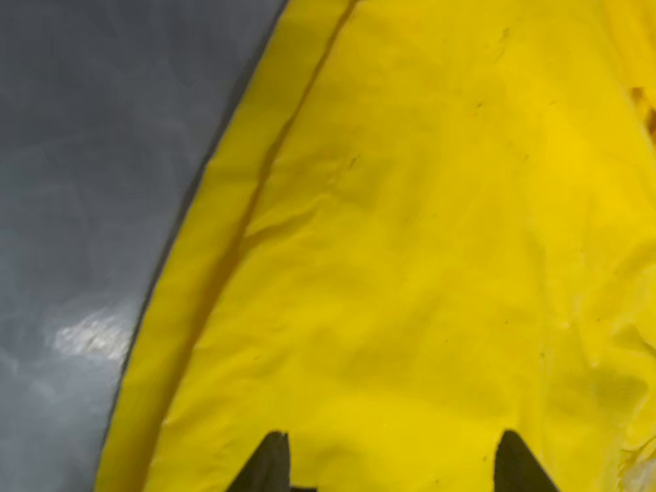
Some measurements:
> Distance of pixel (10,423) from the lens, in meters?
About 0.15 m.
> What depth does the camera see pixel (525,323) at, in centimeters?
Approximately 21 cm.
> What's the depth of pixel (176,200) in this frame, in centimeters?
About 15 cm.
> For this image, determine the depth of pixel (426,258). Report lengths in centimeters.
The camera is 18 cm from pixel (426,258).
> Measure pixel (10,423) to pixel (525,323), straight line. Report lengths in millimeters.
Approximately 202 mm.
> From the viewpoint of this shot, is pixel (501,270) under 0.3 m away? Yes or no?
Yes.
